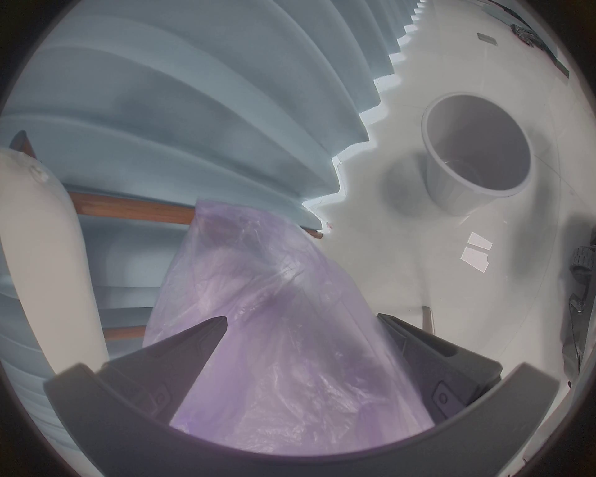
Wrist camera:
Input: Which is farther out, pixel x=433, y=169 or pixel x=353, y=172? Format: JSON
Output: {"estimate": "pixel x=353, y=172"}
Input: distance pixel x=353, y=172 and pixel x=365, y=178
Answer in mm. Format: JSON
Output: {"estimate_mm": 52}
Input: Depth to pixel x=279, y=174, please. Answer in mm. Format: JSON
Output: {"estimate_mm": 373}
